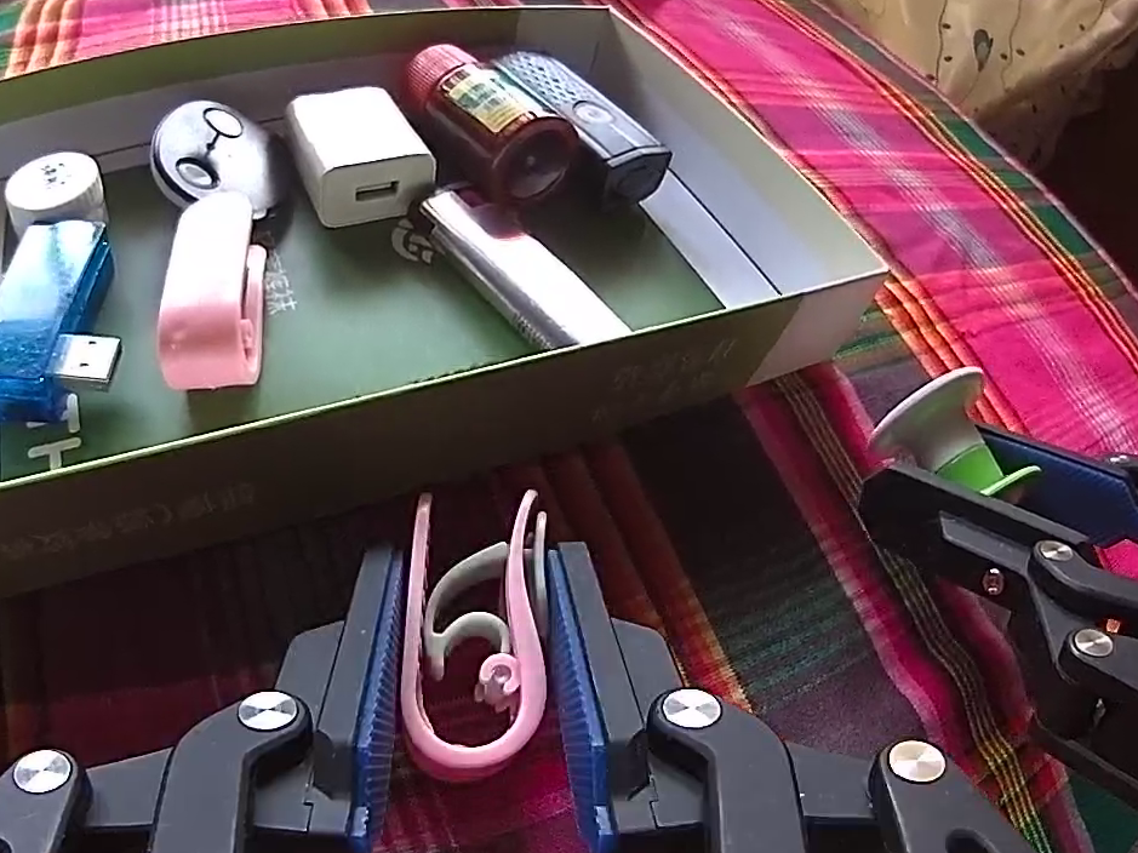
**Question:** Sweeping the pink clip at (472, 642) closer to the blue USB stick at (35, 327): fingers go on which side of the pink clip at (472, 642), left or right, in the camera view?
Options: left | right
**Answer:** right

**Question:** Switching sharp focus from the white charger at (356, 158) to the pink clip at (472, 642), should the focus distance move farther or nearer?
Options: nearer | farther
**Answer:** nearer

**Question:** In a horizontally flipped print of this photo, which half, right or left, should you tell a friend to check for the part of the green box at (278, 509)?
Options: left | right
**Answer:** right

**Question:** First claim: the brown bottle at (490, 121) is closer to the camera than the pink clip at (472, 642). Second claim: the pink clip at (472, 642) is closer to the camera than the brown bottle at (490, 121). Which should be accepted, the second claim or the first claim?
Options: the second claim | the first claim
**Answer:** the second claim

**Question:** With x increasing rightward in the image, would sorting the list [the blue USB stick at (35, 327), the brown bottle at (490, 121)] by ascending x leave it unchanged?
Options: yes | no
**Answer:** yes

